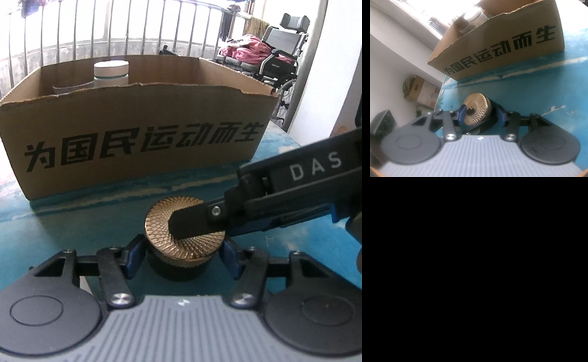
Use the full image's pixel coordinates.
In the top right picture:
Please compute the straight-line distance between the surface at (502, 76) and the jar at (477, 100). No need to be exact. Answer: ~0.10 m.
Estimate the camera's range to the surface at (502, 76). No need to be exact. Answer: ~0.21 m.
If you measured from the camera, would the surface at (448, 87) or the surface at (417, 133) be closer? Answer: The surface at (417, 133).
